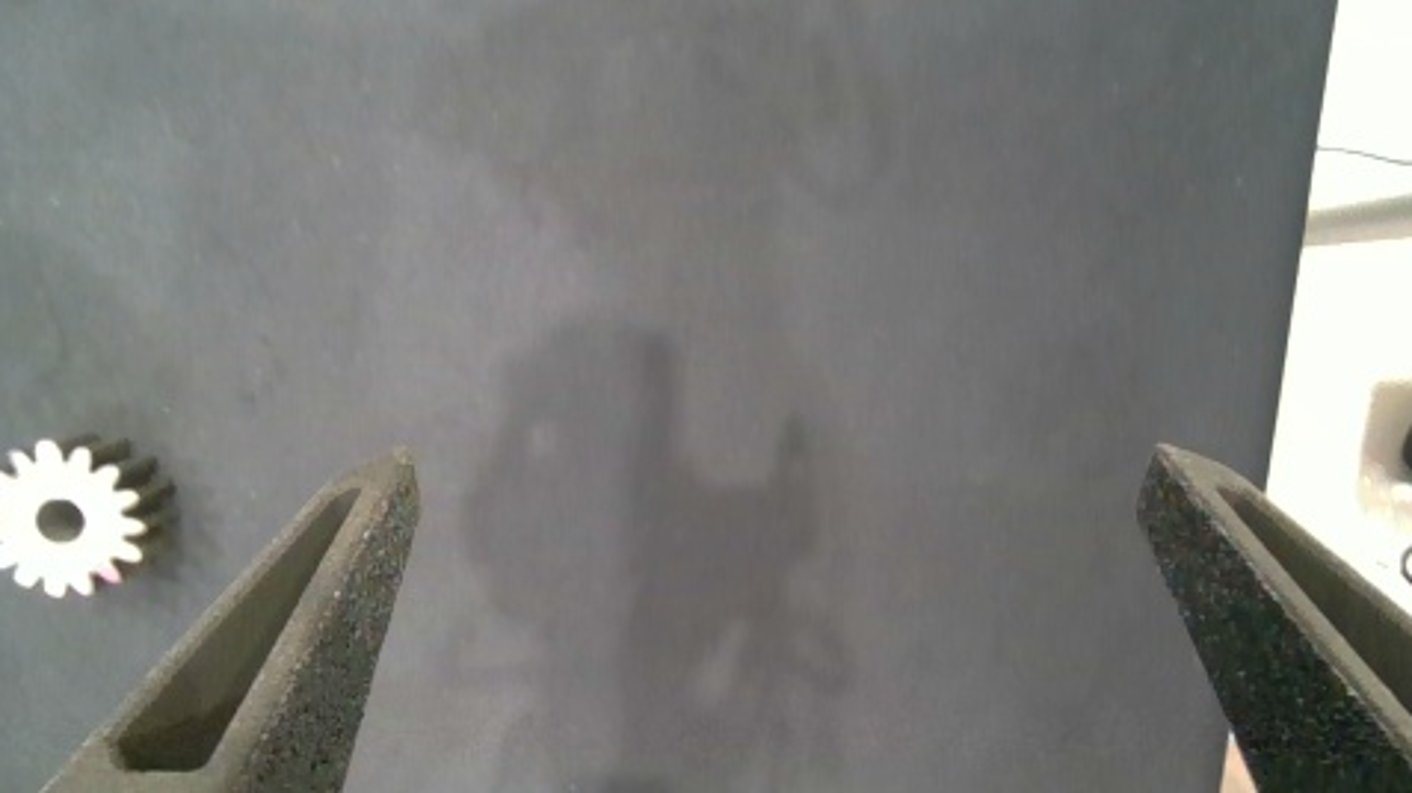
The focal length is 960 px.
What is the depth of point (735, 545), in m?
0.369
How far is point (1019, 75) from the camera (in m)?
0.347
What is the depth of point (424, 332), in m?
0.337
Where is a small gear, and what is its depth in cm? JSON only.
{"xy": [75, 504], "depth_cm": 31.5}
